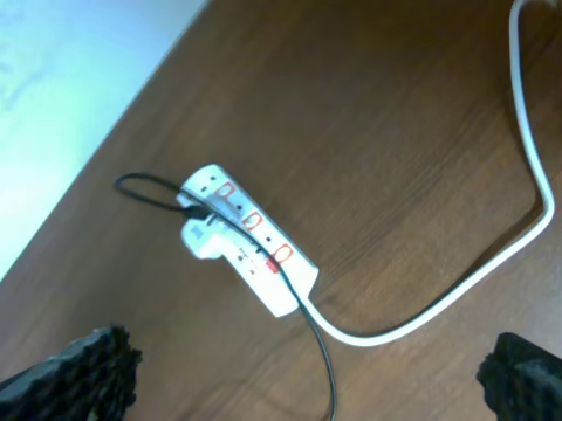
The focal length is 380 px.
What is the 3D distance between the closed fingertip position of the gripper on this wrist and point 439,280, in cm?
31.1

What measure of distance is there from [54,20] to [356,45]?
0.35 metres

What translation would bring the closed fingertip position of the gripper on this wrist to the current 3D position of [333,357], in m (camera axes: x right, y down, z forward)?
(0.048, 0.122, 0.306)

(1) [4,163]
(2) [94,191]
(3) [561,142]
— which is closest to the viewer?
(3) [561,142]

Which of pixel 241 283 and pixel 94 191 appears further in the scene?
pixel 94 191

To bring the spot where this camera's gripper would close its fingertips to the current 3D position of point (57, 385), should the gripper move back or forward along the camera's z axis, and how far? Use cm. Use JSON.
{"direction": "back", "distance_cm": 2.2}

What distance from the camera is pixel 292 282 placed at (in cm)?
40.6

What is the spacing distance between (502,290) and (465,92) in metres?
0.20

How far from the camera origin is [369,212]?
0.41 metres

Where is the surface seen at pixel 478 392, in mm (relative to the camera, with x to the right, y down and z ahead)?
(184, 170, 337)

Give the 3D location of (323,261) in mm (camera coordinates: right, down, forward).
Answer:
(48, 56, 420)

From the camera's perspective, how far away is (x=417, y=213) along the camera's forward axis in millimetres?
384

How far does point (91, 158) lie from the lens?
607mm

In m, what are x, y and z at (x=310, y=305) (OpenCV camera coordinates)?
(0.033, 0.104, 0.411)

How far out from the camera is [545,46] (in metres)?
0.35

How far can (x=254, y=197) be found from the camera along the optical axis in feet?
1.55

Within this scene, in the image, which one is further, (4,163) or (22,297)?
(22,297)

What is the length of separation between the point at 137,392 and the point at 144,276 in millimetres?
146

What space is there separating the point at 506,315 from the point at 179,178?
1.376 feet

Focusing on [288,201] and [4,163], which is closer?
[288,201]

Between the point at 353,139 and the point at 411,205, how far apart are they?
10.1 cm

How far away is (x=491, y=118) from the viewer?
1.202 feet

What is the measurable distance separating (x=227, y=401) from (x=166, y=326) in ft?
0.40

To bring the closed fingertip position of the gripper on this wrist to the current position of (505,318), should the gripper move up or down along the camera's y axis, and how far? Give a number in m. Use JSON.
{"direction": "down", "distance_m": 0.067}

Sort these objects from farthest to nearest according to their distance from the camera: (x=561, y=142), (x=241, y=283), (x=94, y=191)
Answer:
1. (x=94, y=191)
2. (x=241, y=283)
3. (x=561, y=142)

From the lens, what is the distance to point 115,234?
1.840ft

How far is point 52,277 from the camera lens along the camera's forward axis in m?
0.60
